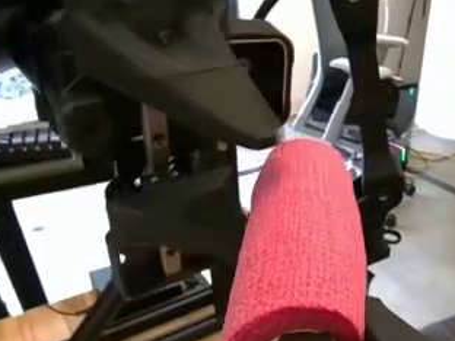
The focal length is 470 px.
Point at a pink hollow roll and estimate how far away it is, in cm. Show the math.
Location: (290, 267)
Opposite edges: (237, 267), (365, 294)
Span in the image = √((365 − 237)² + (294 − 267)²) = 131 px
Physical span ≈ 2.9 cm
Distance from the camera = focal length × physical span ÷ span in the image = 470 × 2.9 ÷ 131 = 10.4 cm
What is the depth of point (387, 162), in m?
0.655
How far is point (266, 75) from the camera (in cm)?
25.1
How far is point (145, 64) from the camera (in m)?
0.162
